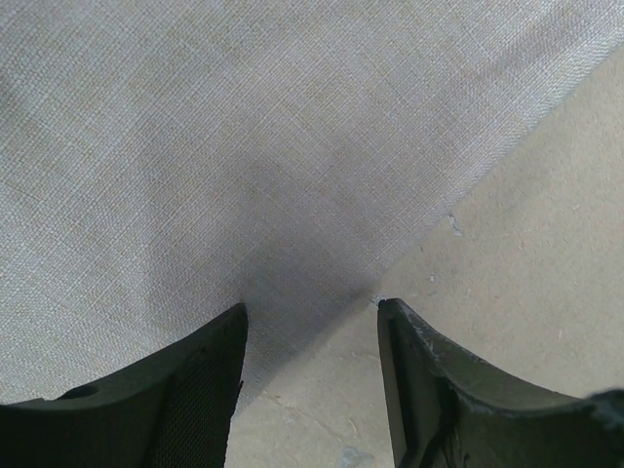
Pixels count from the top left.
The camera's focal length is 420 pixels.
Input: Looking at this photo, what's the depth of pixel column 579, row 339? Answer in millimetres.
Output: about 186 mm
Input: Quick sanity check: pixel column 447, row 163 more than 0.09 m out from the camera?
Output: yes
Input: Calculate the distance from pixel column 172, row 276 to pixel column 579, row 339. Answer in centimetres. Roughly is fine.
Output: about 18 cm
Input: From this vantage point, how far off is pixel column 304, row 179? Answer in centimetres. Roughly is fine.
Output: about 14 cm
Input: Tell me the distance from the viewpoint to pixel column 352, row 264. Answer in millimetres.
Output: about 150 mm
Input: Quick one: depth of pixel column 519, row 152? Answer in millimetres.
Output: about 144 mm
